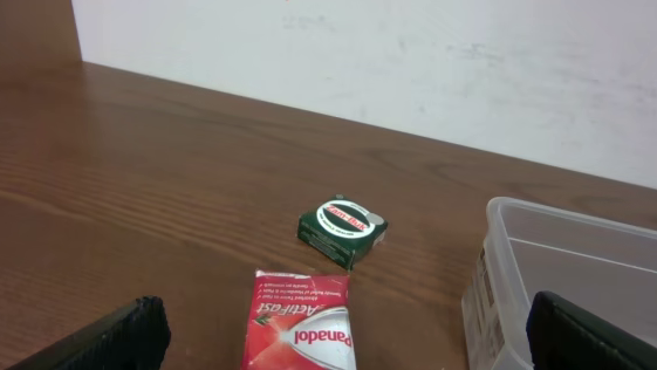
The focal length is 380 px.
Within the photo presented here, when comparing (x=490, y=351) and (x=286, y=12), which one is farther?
(x=286, y=12)

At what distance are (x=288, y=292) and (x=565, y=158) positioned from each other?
0.52 metres

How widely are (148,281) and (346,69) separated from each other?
0.41 m

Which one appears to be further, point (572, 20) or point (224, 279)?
point (572, 20)

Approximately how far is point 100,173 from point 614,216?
62.7 centimetres

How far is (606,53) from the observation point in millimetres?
495

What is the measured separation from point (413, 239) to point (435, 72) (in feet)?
0.94

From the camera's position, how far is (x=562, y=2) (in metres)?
0.48

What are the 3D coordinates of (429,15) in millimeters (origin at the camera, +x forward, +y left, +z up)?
(517, -140, 234)

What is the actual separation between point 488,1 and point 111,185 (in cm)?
50.9

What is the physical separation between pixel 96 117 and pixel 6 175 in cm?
14.9

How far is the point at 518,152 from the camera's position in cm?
59.2

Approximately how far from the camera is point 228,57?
61.0cm

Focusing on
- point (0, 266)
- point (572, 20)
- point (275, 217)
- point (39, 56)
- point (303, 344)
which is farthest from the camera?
point (39, 56)

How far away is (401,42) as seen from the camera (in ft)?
1.78

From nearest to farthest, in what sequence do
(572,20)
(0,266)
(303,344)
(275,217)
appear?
(303,344), (0,266), (275,217), (572,20)

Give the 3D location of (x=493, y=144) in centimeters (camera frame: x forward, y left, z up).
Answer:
(59.3, -26.2, 6.4)

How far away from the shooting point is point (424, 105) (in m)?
0.58

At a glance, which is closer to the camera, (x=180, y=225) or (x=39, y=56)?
(x=180, y=225)

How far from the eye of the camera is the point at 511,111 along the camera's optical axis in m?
0.56

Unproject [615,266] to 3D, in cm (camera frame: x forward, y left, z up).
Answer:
(29.9, -23.2, -6.6)

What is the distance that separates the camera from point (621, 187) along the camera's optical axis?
56.3cm

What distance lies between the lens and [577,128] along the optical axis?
0.55 m
